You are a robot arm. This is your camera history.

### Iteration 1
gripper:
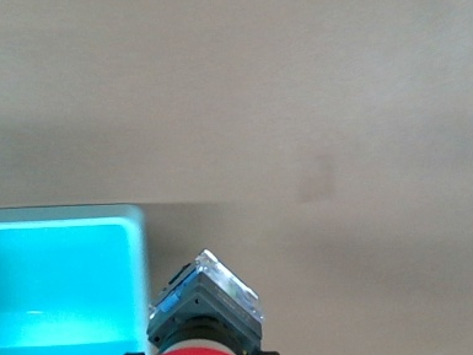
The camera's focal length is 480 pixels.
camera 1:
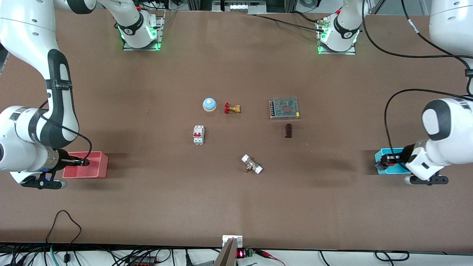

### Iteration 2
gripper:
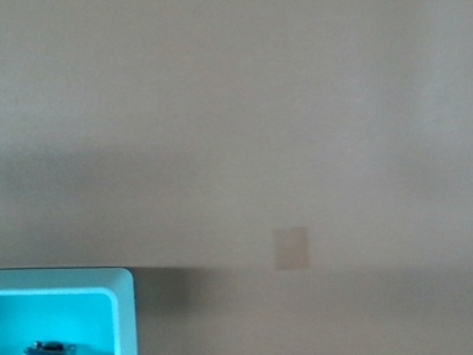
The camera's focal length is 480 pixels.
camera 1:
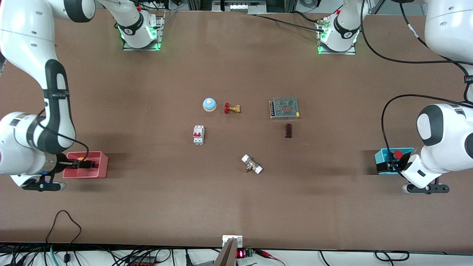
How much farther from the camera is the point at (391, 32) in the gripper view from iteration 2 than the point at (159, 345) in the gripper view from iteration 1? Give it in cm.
15.1
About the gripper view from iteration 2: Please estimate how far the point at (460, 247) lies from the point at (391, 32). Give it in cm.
15.1
